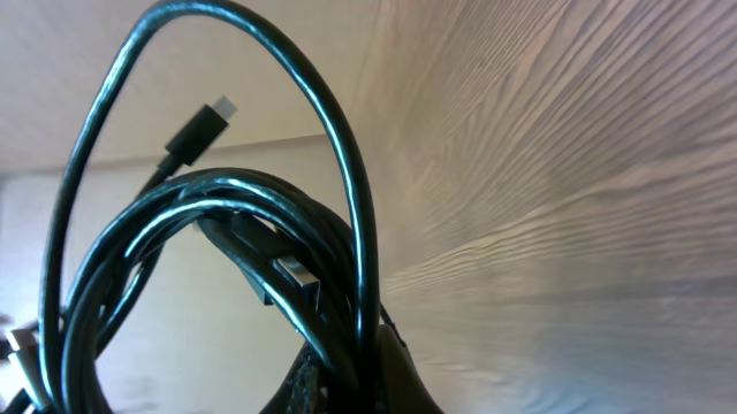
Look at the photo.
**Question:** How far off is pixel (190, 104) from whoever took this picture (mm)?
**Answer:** 702

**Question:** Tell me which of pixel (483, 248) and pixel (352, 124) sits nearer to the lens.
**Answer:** pixel (483, 248)

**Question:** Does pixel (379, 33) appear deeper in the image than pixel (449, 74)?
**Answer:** yes

